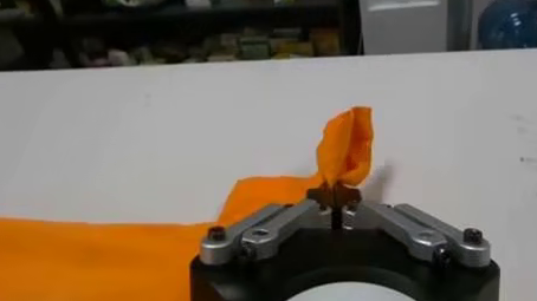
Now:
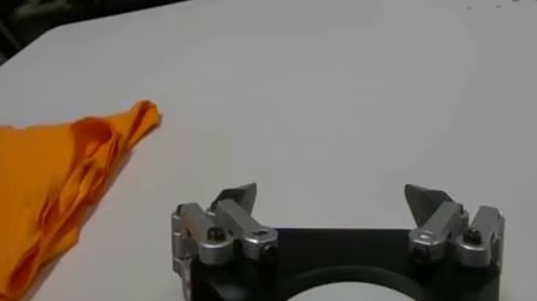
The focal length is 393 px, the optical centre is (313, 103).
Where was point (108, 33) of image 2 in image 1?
out of view
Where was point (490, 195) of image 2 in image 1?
out of view
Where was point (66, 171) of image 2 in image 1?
out of view
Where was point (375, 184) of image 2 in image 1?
out of view
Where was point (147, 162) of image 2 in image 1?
out of view
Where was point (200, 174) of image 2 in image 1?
out of view
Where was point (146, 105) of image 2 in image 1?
out of view
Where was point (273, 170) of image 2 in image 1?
out of view
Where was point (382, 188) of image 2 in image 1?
out of view
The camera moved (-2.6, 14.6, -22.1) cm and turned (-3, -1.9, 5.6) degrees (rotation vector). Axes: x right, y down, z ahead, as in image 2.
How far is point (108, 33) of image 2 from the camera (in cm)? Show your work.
Match in image 1: out of view, so can't triangulate
Estimated depth ≈ 70.9 cm
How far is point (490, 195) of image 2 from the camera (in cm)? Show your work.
Match in image 1: out of view, so can't triangulate
Estimated depth ≈ 25.1 cm
